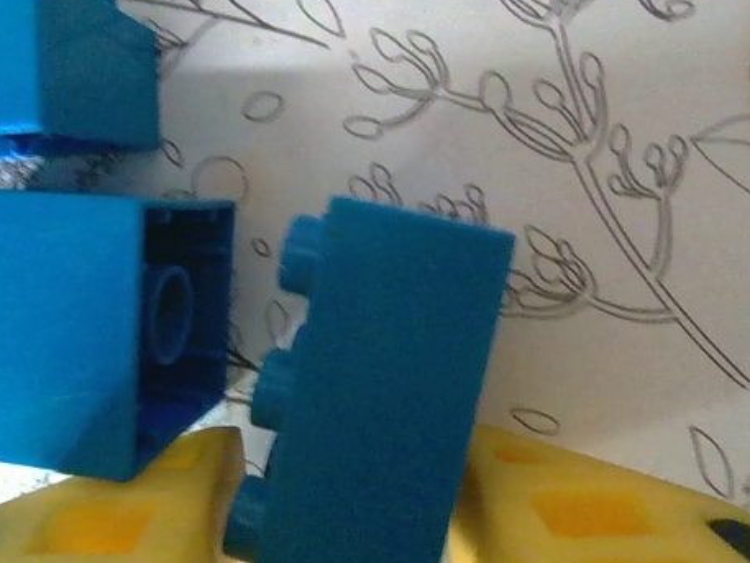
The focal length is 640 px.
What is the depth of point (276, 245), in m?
0.099
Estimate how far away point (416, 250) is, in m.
0.067
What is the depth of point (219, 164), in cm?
10.0
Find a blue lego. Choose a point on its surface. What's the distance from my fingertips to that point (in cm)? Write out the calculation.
Where the fingertips would meet: at (344, 457), depth: about 9.3 cm
Blue lego: at (370, 401), depth: about 6.8 cm
Forward = object depth - fingertip depth = 6.8 - 9.3 = -2.5 cm
Right of the fingertips: about 0.2 cm
Down from the fingertips: about -1.6 cm
Straight-line distance = sqrt(forward^2 + right^2 + down^2) = sqrt((-2.5)^2 + 0.2^2 + (-1.6)^2) = 3.0 cm
